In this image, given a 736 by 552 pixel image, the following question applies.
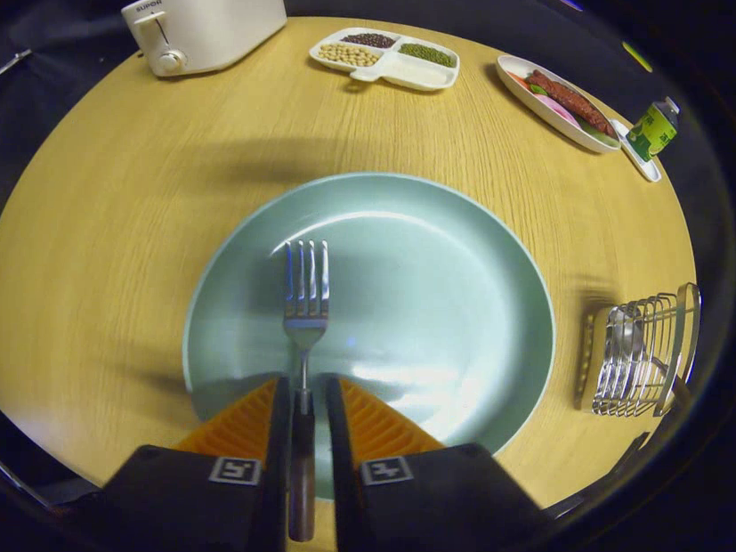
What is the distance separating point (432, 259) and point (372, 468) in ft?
0.444

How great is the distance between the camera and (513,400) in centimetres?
14.7

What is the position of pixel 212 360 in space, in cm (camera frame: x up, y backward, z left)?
(-5.1, -12.9, 7.8)

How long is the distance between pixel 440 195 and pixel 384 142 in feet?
0.252

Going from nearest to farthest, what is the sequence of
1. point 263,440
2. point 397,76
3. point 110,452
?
point 263,440, point 110,452, point 397,76

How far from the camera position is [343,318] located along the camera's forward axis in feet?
0.518

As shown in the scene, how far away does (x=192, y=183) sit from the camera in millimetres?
176

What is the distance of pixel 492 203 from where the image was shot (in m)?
0.201

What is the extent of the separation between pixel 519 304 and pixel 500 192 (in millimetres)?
102

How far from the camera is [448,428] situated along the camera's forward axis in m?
0.146

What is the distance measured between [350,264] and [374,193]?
0.169 feet

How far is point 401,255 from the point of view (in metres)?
0.172

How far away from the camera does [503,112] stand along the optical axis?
0.797 ft

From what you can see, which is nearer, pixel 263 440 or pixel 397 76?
pixel 263 440

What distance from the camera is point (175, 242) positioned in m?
0.161

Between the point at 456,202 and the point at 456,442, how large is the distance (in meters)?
0.165

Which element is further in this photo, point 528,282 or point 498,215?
point 498,215

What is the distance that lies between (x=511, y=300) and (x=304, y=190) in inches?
5.71

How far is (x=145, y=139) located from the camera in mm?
183

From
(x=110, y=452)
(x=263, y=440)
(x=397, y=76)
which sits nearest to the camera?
(x=263, y=440)

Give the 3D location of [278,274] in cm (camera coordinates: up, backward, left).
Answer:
(0.1, -15.5, 4.9)

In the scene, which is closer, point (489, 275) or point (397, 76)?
point (489, 275)

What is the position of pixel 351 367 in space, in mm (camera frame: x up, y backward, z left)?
(-57, -152, 7)
